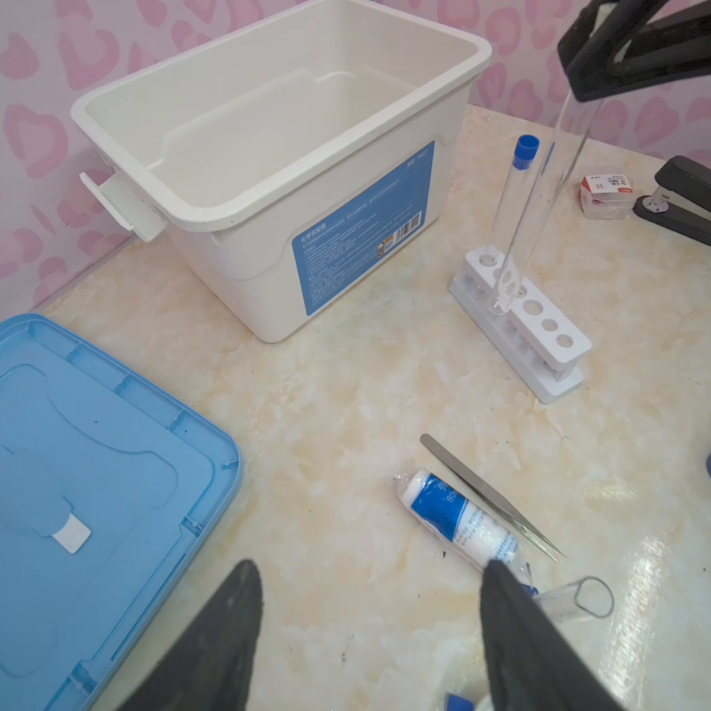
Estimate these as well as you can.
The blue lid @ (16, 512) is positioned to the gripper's left.
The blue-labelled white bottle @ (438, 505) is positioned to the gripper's right.
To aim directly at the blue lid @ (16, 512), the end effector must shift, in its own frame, down.
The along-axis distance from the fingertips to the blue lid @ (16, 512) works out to 18 cm.
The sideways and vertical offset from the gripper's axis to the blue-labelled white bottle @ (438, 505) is 6 cm to the right and 14 cm down.
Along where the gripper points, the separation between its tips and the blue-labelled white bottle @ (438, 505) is 15 cm.
